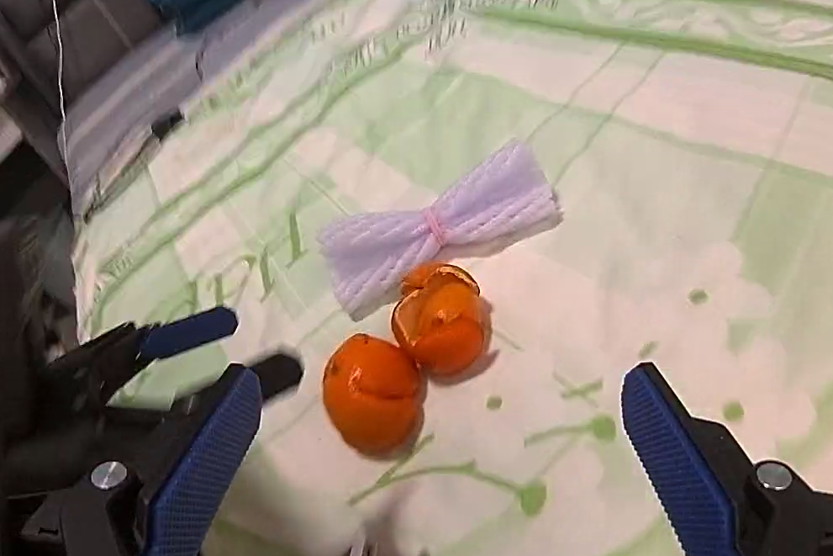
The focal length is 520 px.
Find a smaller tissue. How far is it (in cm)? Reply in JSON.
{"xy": [507, 195], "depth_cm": 31.8}
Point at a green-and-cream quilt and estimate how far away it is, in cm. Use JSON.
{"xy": [772, 115], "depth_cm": 27.9}
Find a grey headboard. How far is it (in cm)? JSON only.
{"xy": [105, 20], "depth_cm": 150.7}
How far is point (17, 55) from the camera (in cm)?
129.8
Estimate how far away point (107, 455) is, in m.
0.14
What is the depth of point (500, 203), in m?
0.32
